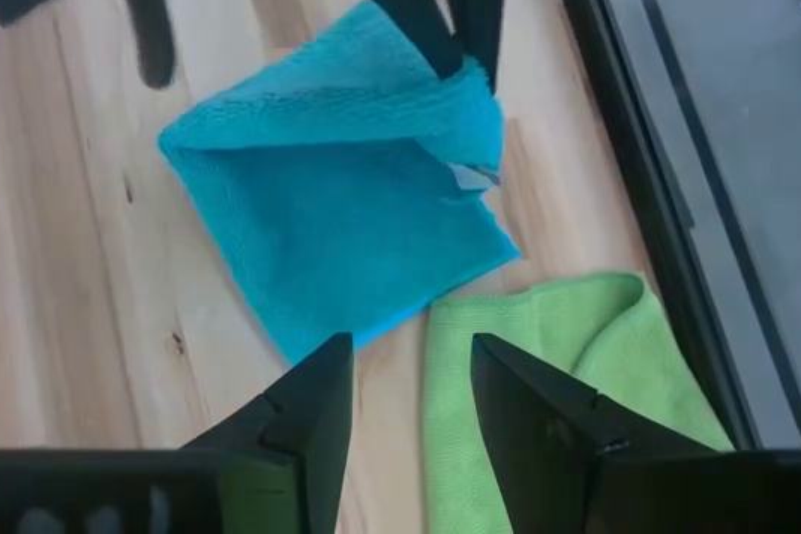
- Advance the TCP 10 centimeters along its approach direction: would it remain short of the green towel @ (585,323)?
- Yes
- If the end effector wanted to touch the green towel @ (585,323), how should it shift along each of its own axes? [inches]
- Right by 4.8 inches / down by 3.1 inches / forward by 6.6 inches
